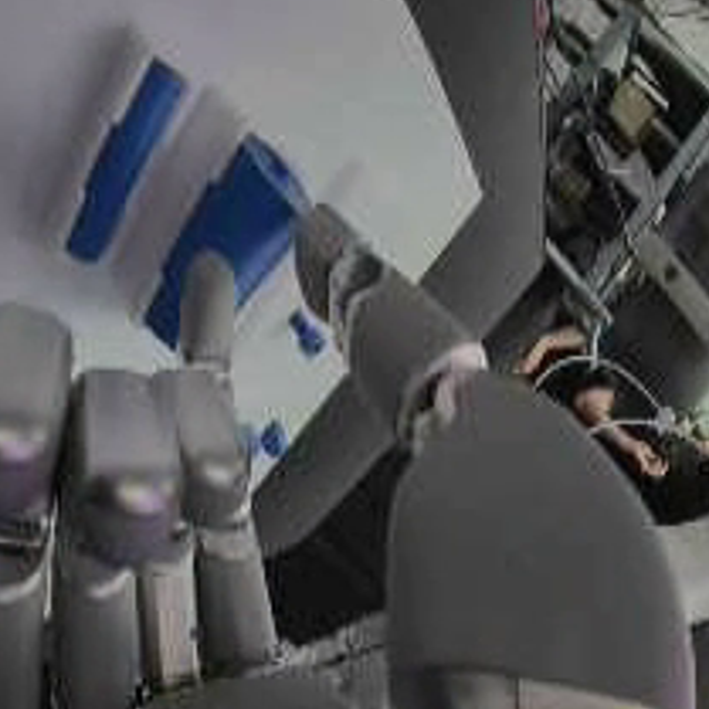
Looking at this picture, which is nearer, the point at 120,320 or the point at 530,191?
the point at 120,320

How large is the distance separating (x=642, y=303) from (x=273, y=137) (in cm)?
133.2

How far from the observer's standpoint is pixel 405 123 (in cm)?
20.6

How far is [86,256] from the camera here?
0.362 ft

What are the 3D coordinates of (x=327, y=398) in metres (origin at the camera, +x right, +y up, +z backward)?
(-0.023, -0.030, -0.387)

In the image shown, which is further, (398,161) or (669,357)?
(669,357)

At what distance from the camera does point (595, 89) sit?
114.1cm

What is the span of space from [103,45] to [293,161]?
0.087 m

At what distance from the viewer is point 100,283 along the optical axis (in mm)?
138

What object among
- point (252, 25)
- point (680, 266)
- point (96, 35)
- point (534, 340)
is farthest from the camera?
point (534, 340)

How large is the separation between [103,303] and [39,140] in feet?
0.195

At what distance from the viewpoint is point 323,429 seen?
0.437 m

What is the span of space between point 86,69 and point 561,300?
5.039 feet

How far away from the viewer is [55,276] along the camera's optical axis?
0.123 m

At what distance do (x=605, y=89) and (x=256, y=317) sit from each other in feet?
4.549

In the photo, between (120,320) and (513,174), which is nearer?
(120,320)

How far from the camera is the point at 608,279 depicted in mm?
1205

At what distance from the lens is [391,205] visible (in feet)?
0.799

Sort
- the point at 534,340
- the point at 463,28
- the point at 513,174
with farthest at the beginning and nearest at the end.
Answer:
1. the point at 534,340
2. the point at 513,174
3. the point at 463,28

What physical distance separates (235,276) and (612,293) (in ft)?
4.450

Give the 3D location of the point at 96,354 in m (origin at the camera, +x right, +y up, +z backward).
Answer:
(-0.099, 0.001, -0.156)

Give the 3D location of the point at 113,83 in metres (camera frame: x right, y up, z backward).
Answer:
(-0.061, 0.059, -0.101)

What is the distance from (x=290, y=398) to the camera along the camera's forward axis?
12.32 inches
